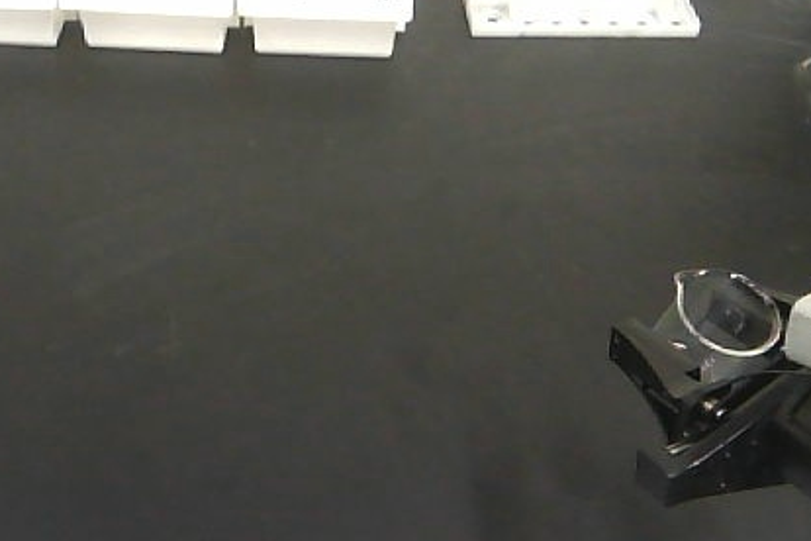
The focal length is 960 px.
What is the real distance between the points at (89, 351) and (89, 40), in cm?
37.5
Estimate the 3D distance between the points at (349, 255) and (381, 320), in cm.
7.4
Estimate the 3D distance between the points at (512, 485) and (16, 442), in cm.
31.9
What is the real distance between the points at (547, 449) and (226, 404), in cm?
21.3
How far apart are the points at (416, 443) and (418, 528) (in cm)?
6.4
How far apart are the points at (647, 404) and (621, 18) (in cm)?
62.3
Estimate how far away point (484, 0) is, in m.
0.951
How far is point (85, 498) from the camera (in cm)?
60.0
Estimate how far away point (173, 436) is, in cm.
62.8
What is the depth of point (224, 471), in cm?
61.1
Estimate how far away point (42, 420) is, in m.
0.633
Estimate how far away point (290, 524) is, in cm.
58.8
